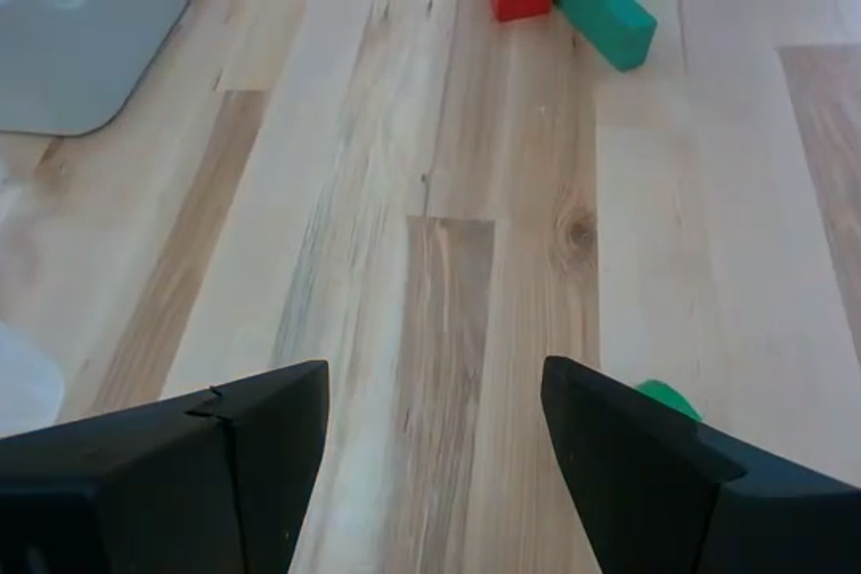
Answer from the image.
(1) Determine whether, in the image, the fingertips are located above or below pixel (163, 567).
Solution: above
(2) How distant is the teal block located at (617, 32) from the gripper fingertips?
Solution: approx 23.3 centimeters
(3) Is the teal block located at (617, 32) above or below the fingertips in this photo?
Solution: above
